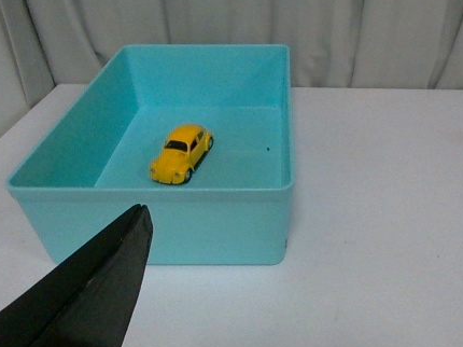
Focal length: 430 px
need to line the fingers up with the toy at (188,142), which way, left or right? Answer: left
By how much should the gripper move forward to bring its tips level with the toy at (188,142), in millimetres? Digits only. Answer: 332
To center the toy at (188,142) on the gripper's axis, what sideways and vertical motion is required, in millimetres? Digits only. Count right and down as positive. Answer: [-110, 201]
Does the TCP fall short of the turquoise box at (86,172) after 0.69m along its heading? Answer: No
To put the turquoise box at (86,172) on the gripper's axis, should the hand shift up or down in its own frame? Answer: down
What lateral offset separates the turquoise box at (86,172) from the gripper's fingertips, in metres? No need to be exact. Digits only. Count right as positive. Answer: -0.22
